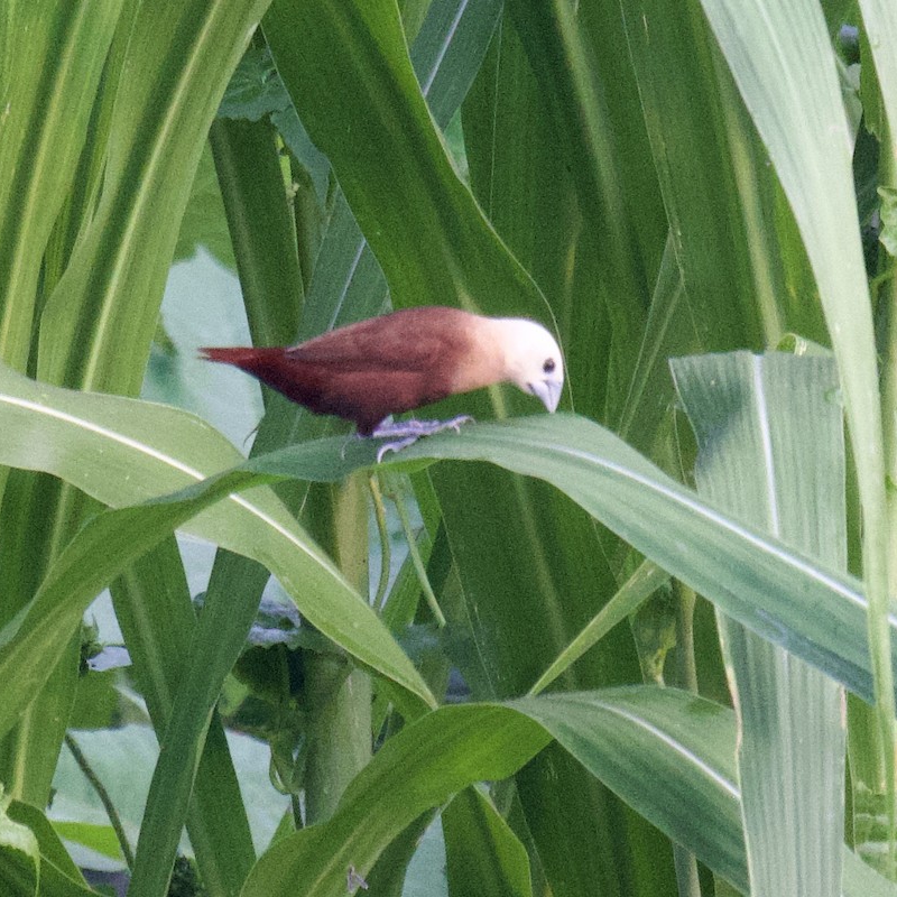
real distance the bird seen at (x=405, y=368) to the green plant stem seen at (x=416, y=553) (cm) ... 7
breadth of the bird seen at (x=405, y=368) (cm) ... 4
est. length of the bird seen at (x=405, y=368) (cm) ... 10
the green plant stem seen at (x=416, y=553) distance from lens (cm) ... 59
